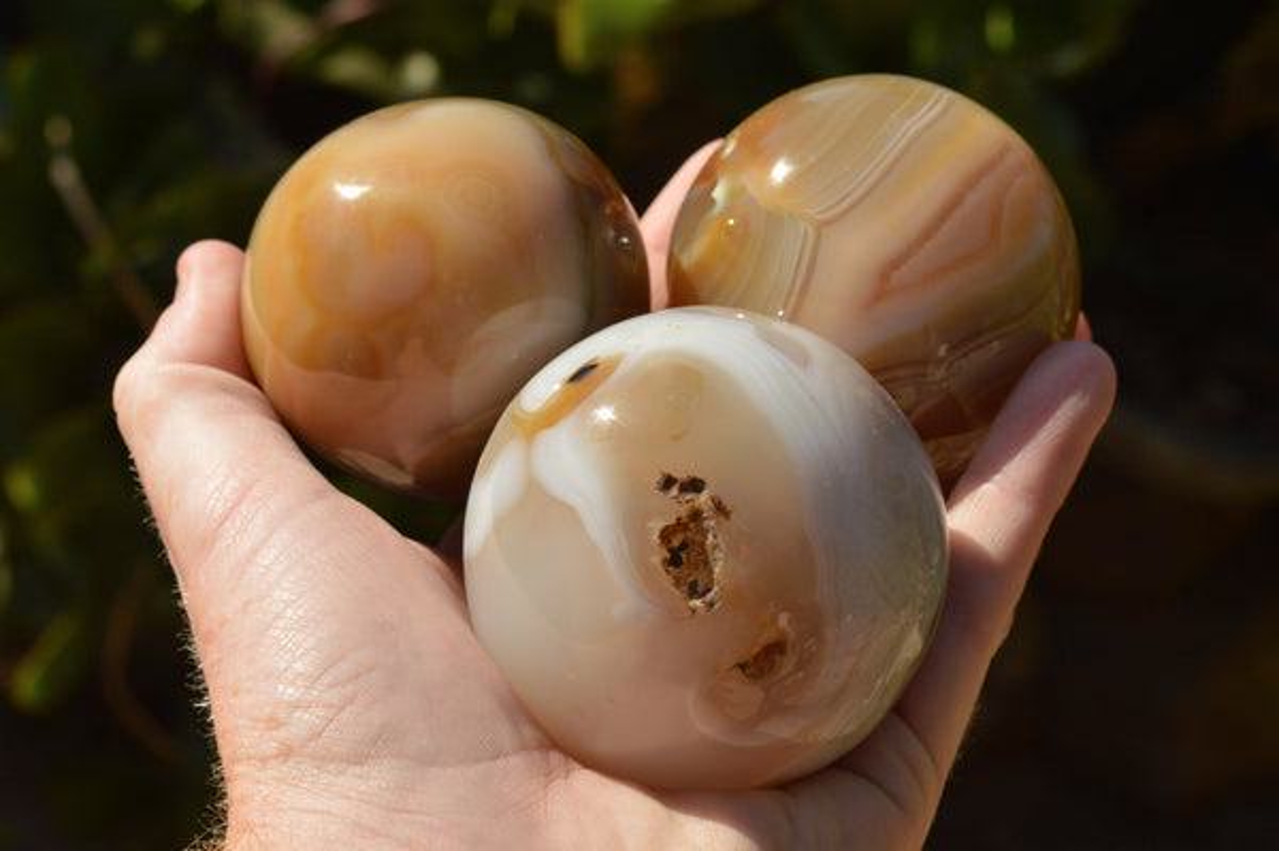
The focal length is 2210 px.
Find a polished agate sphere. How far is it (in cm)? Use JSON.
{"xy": [704, 551], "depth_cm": 25.6}
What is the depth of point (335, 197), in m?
0.288
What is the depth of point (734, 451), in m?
0.256
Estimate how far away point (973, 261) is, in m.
0.289
